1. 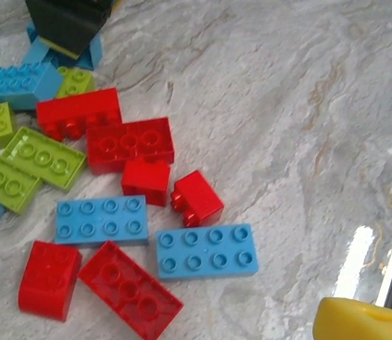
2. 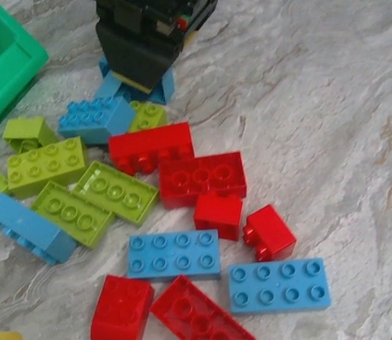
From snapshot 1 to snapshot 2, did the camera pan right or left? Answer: left
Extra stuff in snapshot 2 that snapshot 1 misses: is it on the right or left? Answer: left
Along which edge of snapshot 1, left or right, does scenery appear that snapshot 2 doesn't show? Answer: right
